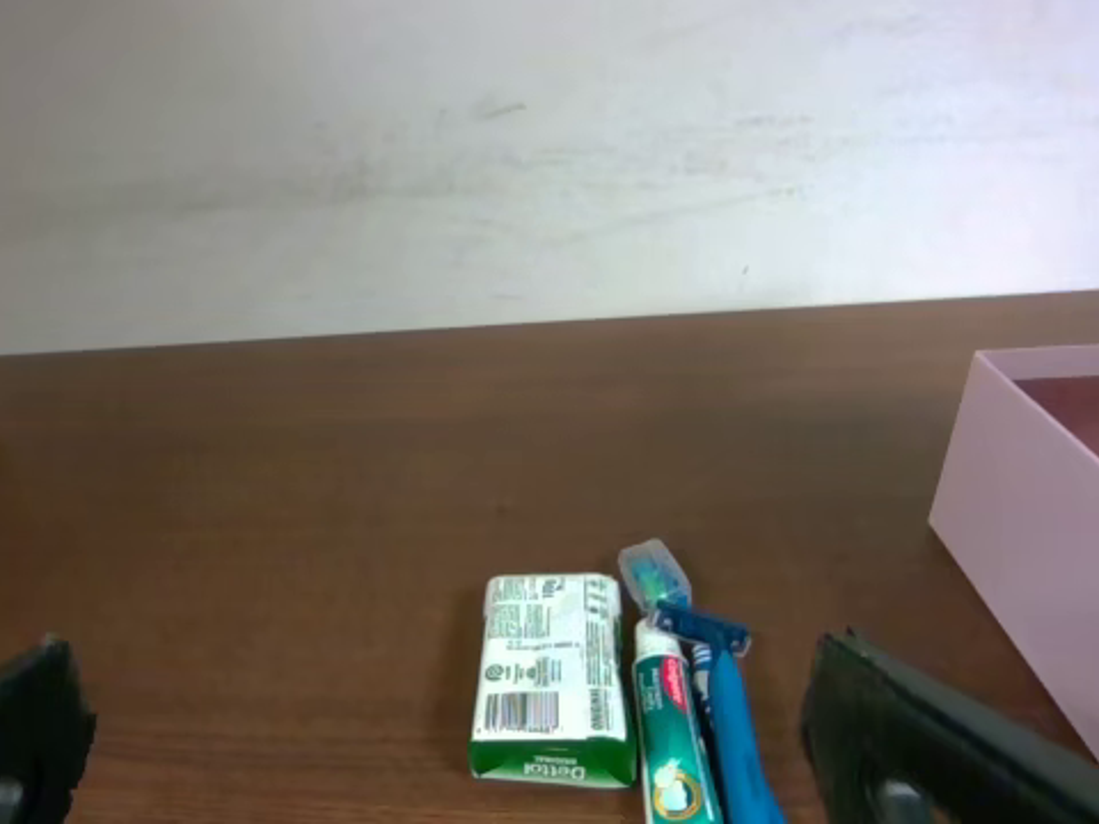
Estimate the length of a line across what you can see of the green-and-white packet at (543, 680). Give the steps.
True span ~ 5.1 cm
Edge pixels: (479, 680), (621, 680)
Apparent span = 621 - 479 = 142 px
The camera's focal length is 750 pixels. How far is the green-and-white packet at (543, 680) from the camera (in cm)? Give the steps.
Depth = focal length * true span / apparent span = 750 * 5.1 / 142 = 26.9 cm
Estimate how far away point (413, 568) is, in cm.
37.4
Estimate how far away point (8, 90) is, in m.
0.570
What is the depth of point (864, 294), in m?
0.582
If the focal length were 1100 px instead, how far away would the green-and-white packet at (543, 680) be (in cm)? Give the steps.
Depth = focal length * true span / apparent span = 1100 * 5.1 / 142 = 39.5 cm
